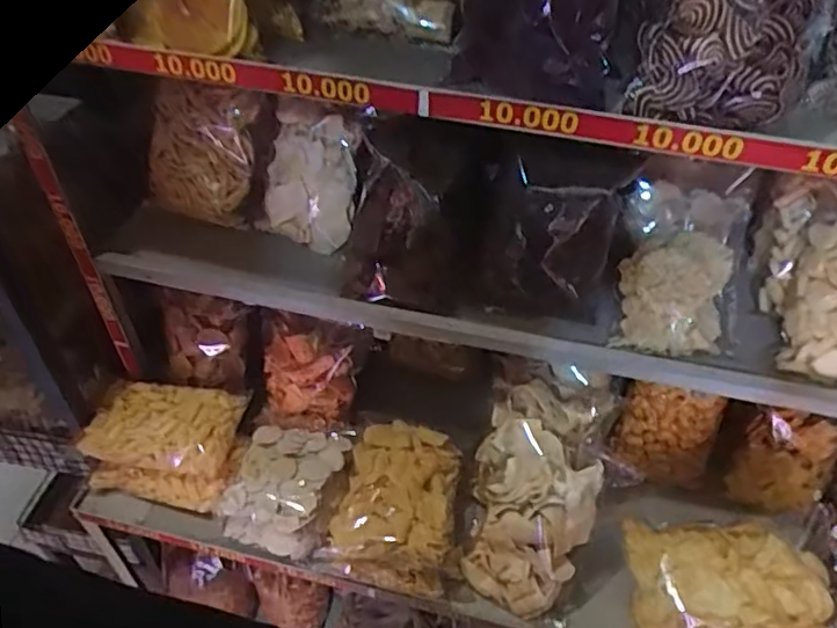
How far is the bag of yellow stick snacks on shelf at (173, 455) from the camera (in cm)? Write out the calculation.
Edge pixels: (80, 435), (232, 468)
Actual size ≈ 23.6 cm
Size in the image = √((232 - 80)² + (468 - 435)²) = 156 px
Focal length ≈ 660 px
Depth = focal length · actual size / size in the image = 660 · 23.6 / 156 = 99.8 cm
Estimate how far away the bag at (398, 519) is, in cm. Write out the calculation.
Edge pixels: (426, 426), (375, 585)
Actual size ≈ 24.0 cm
Size in the image = √((426 - 375)² + (585 - 426)²) = 167 px
Depth = focal length · actual size / size in the image = 660 · 24.0 / 167 = 94.9 cm
